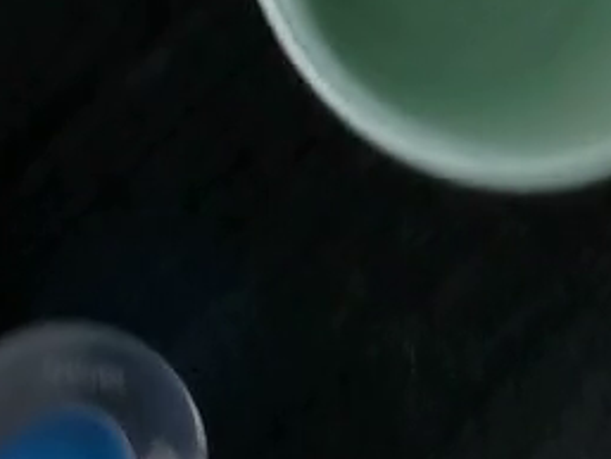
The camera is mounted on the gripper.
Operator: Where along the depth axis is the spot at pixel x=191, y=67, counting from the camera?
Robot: 29.7 centimetres
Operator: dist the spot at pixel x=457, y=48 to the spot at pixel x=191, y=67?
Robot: 5.5 centimetres
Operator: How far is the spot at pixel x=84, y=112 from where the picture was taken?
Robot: 29.7 centimetres
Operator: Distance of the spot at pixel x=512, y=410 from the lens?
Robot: 30.5 centimetres
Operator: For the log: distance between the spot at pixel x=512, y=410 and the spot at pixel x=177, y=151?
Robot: 8.9 centimetres
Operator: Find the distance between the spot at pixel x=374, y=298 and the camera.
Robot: 30.2 centimetres
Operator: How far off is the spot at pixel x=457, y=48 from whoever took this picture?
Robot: 29.6 centimetres
